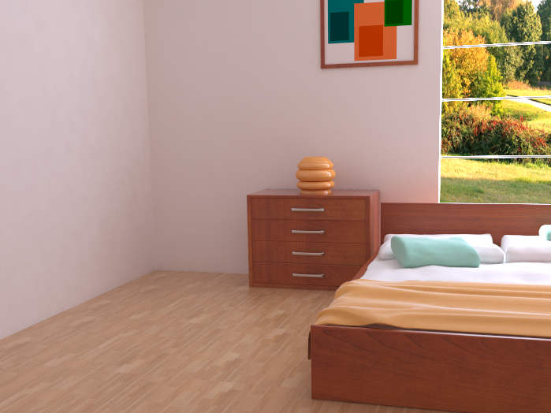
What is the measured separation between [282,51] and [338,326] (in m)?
2.68

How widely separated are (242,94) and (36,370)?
100 inches

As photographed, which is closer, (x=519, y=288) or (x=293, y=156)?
(x=519, y=288)

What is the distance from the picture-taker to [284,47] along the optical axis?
4841 mm

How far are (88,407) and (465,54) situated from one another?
5.02 meters

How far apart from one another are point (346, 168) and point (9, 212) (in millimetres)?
2226

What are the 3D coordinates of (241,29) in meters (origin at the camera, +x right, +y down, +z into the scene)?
(-0.24, -1.22, 4.91)

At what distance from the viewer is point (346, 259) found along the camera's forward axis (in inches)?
176

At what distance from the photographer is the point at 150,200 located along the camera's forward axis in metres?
5.21

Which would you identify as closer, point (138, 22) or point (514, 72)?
point (138, 22)

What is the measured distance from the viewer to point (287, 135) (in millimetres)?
4900

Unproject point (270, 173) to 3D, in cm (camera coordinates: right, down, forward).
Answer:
(-3, -24, 497)

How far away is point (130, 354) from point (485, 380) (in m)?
1.65

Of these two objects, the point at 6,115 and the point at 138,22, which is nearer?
the point at 6,115

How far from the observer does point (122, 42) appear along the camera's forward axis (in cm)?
480

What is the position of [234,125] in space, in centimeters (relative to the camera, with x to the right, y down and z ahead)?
(-29, -57, 500)

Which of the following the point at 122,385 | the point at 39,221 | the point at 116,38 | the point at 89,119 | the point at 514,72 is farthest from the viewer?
the point at 514,72

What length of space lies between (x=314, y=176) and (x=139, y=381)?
2.02m

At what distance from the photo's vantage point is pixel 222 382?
290cm

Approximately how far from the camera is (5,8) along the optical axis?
11.9 feet

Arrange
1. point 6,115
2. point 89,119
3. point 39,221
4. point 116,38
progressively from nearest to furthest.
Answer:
point 6,115
point 39,221
point 89,119
point 116,38

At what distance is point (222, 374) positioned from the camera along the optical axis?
2992 mm

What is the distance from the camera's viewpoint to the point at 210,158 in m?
5.08
